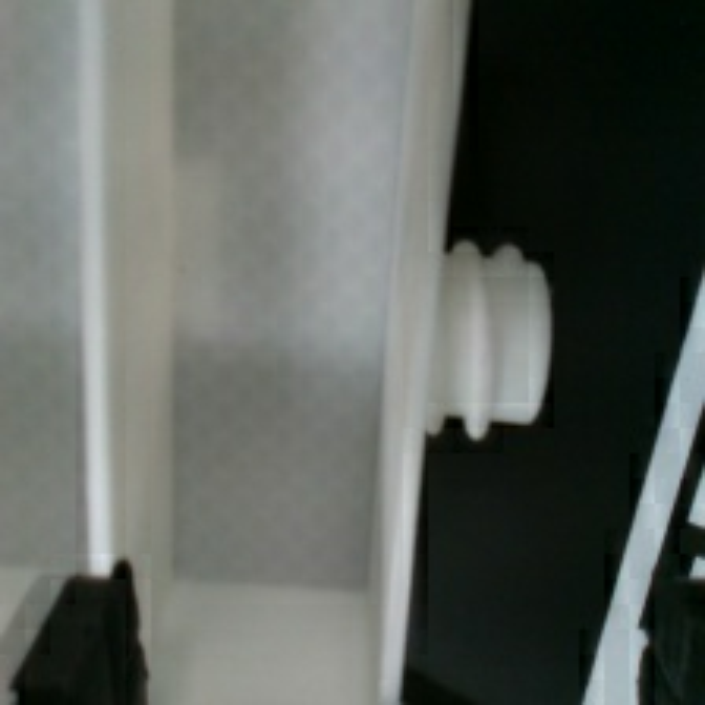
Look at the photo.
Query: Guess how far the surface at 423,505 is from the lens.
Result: ~14.9 centimetres
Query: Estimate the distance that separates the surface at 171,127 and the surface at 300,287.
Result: ~3.9 centimetres
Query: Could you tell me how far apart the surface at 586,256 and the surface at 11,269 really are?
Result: ~15.3 centimetres
